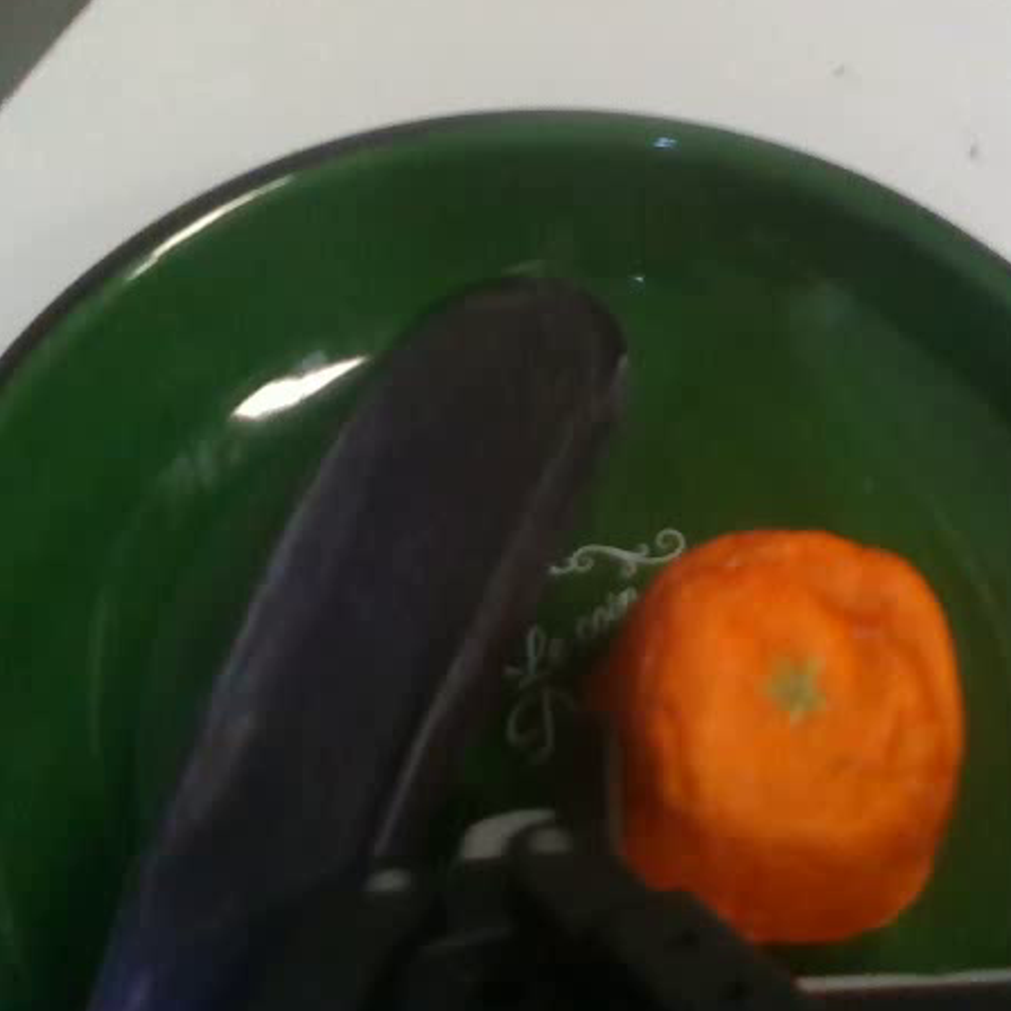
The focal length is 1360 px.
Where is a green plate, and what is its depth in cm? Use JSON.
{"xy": [851, 373], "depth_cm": 26.9}
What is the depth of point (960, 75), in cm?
32.4
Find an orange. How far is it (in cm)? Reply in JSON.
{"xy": [777, 687], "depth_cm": 17.6}
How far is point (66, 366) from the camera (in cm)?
23.0
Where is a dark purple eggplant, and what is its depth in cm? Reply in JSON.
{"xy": [396, 596], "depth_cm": 18.5}
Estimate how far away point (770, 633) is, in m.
0.180
